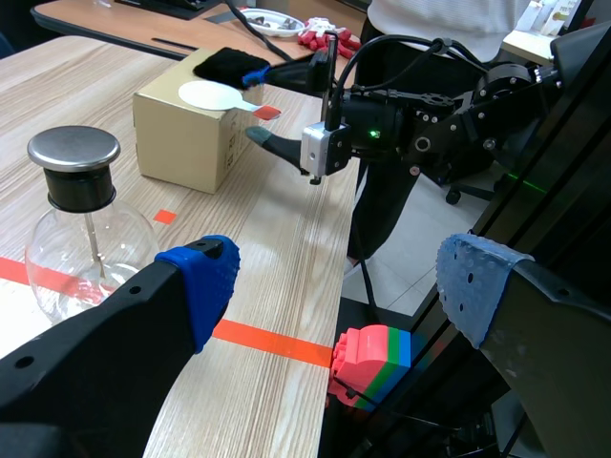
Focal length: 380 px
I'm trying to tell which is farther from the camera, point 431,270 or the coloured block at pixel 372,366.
point 431,270
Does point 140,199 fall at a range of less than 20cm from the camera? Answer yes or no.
No
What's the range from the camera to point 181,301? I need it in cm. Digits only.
10.0
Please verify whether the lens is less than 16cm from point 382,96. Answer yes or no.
No
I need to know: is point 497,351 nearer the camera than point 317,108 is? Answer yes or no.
Yes
